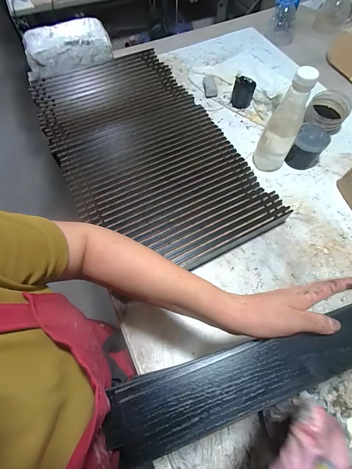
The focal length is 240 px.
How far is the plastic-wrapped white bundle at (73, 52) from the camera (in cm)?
74.8
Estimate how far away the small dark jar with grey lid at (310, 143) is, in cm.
59.6
